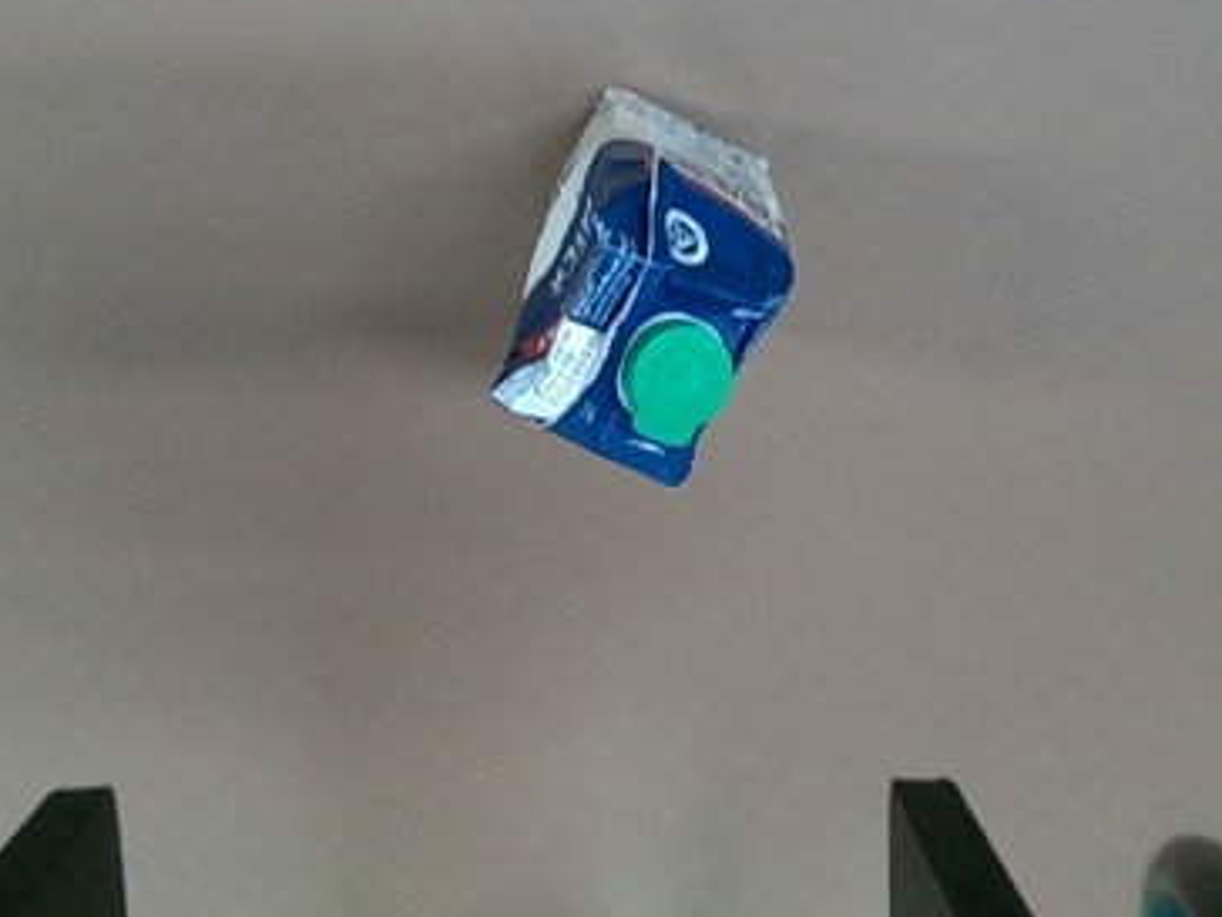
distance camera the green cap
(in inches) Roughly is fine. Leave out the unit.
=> 15
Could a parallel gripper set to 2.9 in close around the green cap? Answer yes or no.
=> Yes.
